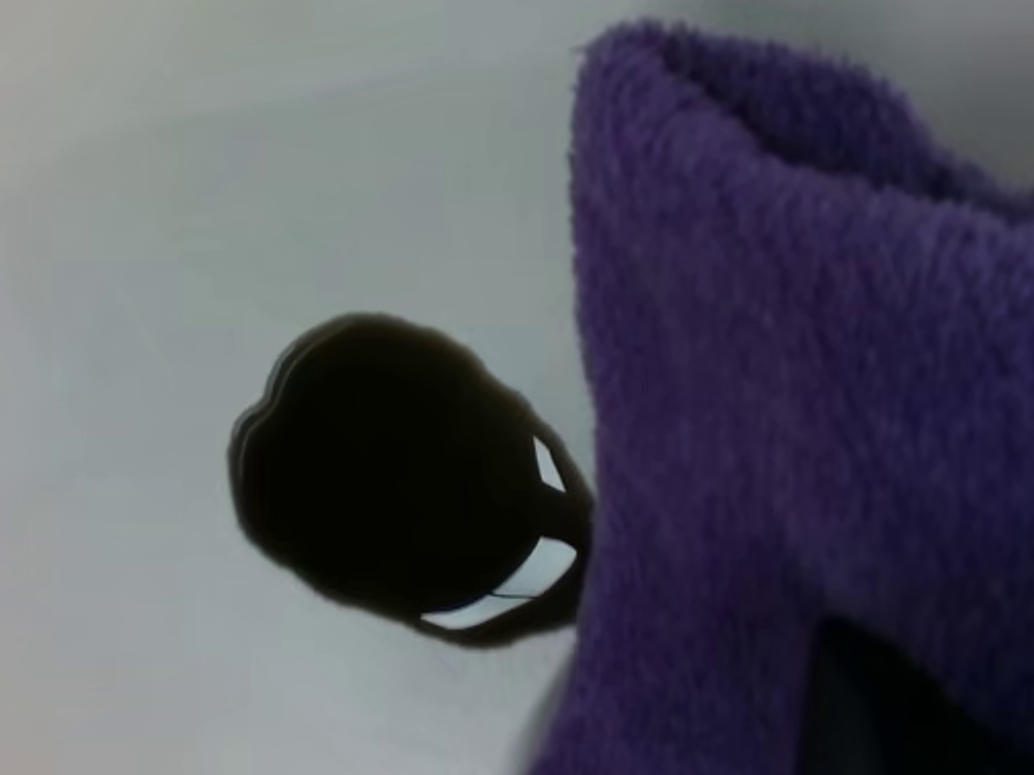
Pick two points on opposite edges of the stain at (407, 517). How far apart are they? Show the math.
Actual size ~ 3.9 cm
Edge pixels: (348, 606), (498, 382)
Size in the image = sqrt((498 - 348)**2 + (606 - 382)**2) = 270 px
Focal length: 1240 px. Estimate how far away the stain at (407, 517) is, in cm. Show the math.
Depth = focal length * actual size / size in the image = 1240 * 3.9 / 270 = 17.9 cm
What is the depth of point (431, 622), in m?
0.18
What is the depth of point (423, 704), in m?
0.18
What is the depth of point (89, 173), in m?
0.18
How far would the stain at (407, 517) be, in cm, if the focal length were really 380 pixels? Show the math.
Depth = focal length * actual size / size in the image = 380 * 3.9 / 270 = 5.5 cm
